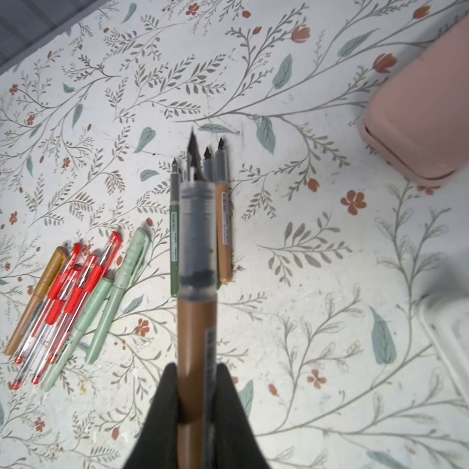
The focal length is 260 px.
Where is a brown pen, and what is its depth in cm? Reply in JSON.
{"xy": [59, 258], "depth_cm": 29.5}
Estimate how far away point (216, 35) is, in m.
0.270
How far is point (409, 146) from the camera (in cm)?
16.5
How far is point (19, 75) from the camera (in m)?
0.397
